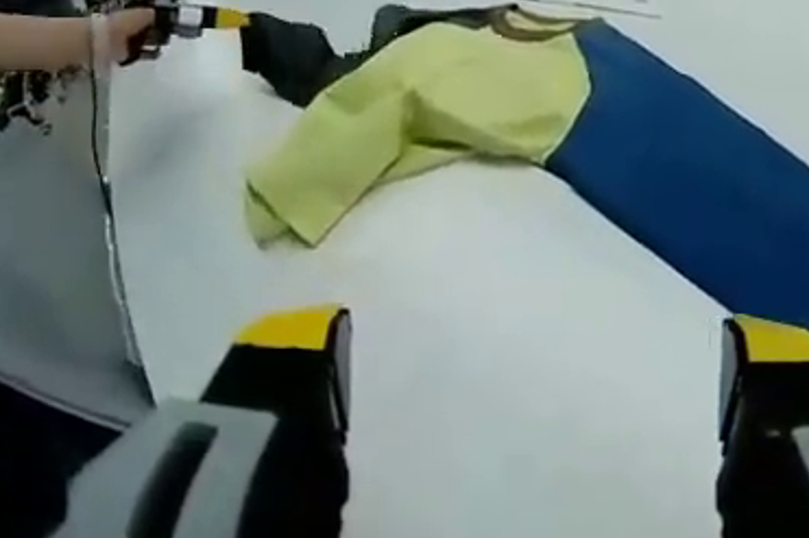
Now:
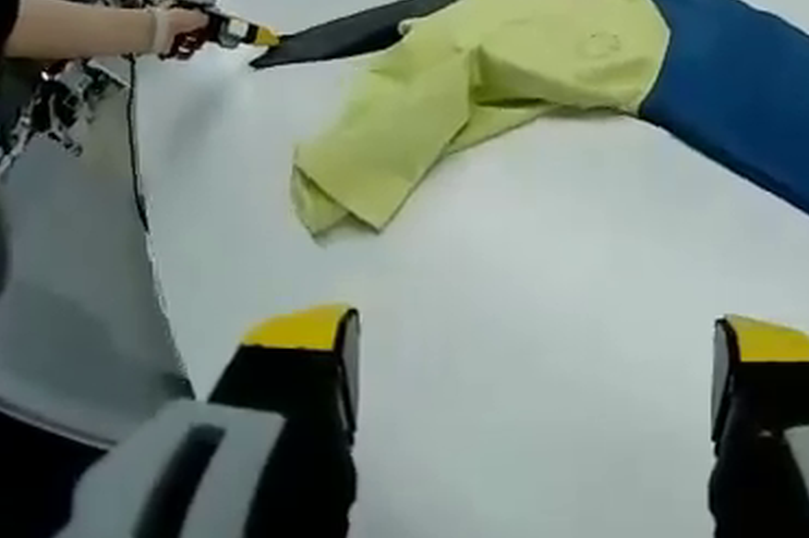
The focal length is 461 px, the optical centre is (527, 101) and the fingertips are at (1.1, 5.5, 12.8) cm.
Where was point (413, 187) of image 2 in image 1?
[345, 211]
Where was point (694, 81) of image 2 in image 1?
[602, 140]
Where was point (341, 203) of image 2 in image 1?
[282, 217]
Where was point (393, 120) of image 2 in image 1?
[335, 147]
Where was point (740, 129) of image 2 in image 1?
[637, 190]
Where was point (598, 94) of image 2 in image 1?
[511, 144]
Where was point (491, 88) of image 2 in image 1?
[421, 128]
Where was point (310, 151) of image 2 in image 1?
[259, 166]
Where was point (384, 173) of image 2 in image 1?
[322, 194]
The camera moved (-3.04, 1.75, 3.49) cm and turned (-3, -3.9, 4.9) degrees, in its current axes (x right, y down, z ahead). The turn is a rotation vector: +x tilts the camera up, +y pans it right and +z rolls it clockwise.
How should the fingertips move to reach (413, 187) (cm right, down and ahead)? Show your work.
Same point in image 1: (345, 211)
Lens distortion: too large to triangulate
Estimated depth ≈ 28.2 cm
Right of the camera ≈ -7.3 cm
Down from the camera ≈ 5.4 cm
From the fingertips = (right, down, depth) - fingertips = (-7.3, 5.4, 28.2) - (1.1, 5.5, 12.8) = (-8.4, -0.1, 15.4) cm
Would closing now pinch that exact spot? no
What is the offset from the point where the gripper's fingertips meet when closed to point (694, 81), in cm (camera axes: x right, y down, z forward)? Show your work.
Same point in image 1: (602, 140)
Lens distortion: too large to triangulate
Estimated depth ≈ 28.1 cm
Right of the camera ≈ 10.6 cm
Down from the camera ≈ -1.3 cm
From the fingertips = (right, down, depth) - fingertips = (10.6, -1.3, 28.1) - (1.1, 5.5, 12.8) = (9.5, -6.8, 15.3) cm
Would closing now pinch that exact spot? no
